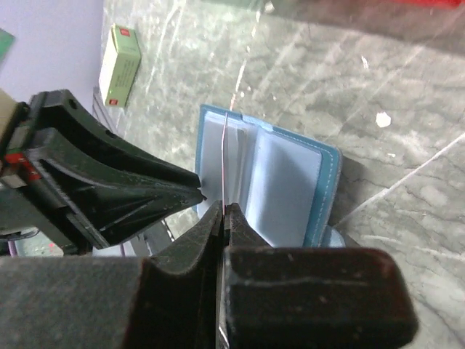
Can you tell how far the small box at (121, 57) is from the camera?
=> 38.6 centimetres
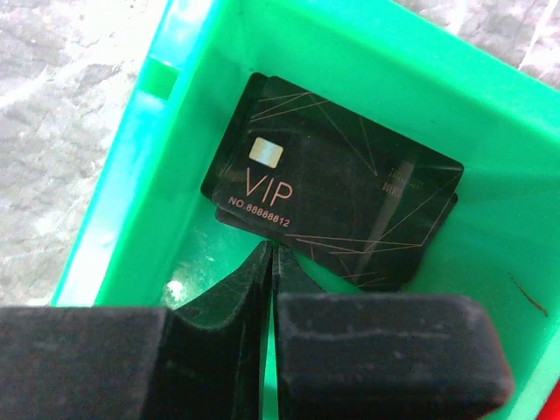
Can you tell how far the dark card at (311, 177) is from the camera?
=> 13.4 centimetres
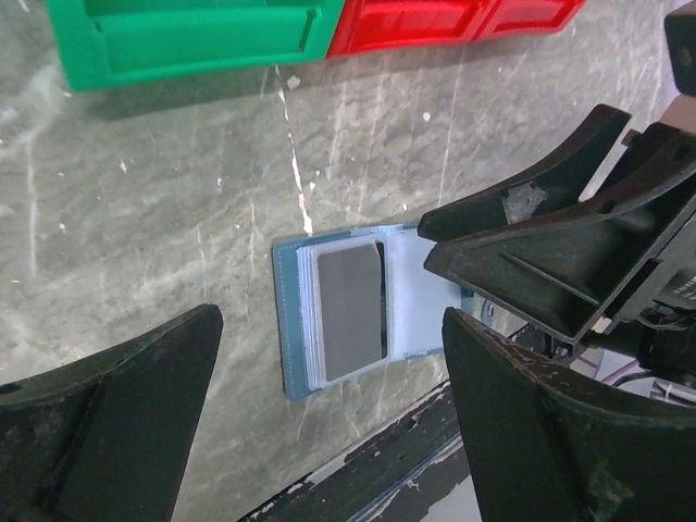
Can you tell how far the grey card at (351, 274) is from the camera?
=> 27.9 centimetres
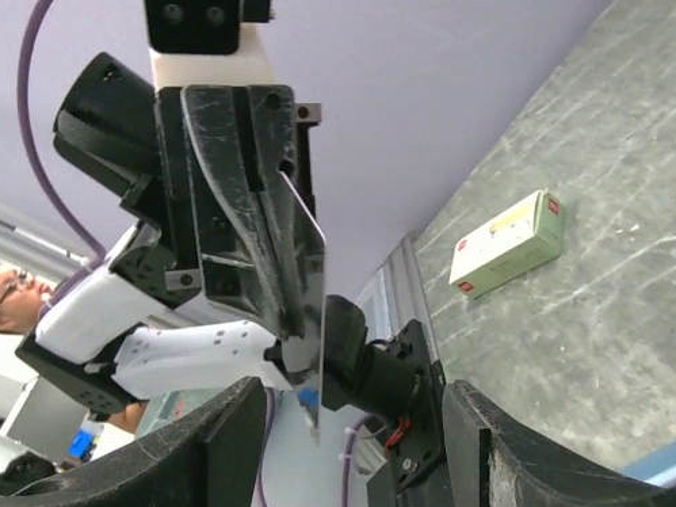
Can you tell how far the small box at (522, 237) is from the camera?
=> 44.7 centimetres
